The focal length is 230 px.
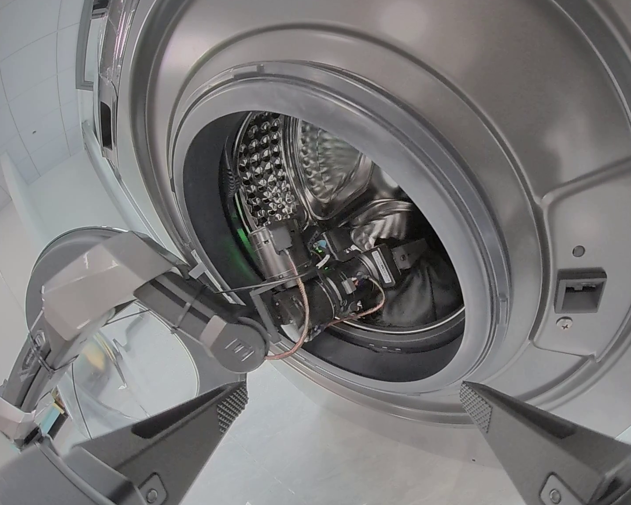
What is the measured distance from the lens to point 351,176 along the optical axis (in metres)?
0.433

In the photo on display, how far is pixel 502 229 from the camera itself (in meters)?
0.072

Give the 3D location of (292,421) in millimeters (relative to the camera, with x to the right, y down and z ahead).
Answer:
(-84, 501, 580)

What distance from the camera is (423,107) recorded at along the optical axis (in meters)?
0.067

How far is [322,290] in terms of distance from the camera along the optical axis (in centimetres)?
23.2

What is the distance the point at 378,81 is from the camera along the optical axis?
7.0cm

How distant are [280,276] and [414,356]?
0.566ft

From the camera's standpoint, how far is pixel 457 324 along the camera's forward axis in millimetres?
194

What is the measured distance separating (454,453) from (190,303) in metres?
0.479

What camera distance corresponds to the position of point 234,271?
31.2cm

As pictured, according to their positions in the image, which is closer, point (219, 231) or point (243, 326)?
point (243, 326)

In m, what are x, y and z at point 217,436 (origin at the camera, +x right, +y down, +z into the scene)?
(-0.041, 0.070, 0.071)

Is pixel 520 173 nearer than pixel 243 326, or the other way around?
pixel 520 173

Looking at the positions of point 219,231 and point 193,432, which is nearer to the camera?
point 193,432

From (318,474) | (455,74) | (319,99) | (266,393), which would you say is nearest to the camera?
(455,74)

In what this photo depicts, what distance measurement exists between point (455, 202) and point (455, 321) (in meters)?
0.174

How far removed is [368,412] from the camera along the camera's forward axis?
1.061 ft

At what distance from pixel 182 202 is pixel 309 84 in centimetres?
19.5

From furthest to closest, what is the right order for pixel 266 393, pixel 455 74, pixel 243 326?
1. pixel 266 393
2. pixel 243 326
3. pixel 455 74

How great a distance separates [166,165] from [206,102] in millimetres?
135

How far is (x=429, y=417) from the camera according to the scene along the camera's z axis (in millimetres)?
211

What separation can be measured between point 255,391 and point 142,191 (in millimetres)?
764

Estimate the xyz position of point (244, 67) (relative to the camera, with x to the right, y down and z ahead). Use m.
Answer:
(-0.038, -0.092, 0.095)
